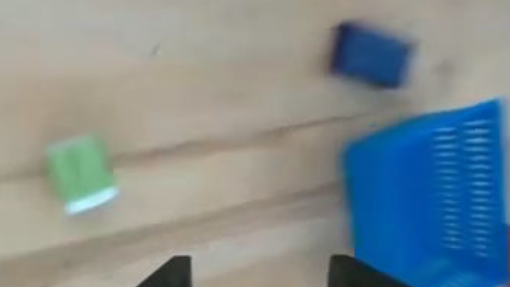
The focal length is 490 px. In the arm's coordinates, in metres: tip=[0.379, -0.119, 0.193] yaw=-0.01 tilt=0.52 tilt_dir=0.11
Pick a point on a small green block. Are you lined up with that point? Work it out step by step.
Small green block: pixel (77, 157)
Spot straight below the gripper: (58, 133)
Gap right in the image ≈ 0.003 m
Gap up in the image ≈ -0.010 m
Image right, in the arm's axes = (cos(yaw), sin(yaw)) = (cos(-0.01), sin(-0.01)) = (1.000, -0.010)
Image up, in the arm's axes = (-sin(yaw), cos(yaw)) = (0.010, 1.000)
Move = gap right × image right + gap up × image up = 0.003 × (1.000, -0.010) + (-0.010) × (0.010, 1.000) = (0.003, -0.010) m
Goal = tip + move = (0.379, -0.119) + (0.003, -0.010) = (0.382, -0.129) m
Length of the move = √(0.003² + (-0.010)²) = 0.010 m
Lined up (within 0.02 m)? 0.010 < 0.02, so yes
